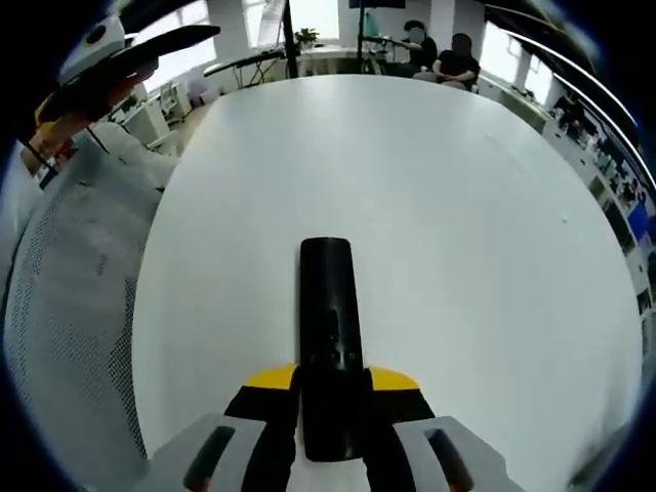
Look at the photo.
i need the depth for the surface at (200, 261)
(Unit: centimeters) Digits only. 17.0
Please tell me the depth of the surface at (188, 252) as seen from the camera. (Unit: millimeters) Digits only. 176
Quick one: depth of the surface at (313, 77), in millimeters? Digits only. 479
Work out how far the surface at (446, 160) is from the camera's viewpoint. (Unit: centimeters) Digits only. 23.6
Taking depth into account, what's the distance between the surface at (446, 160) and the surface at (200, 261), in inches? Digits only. 12.3
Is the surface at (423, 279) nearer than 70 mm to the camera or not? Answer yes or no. No
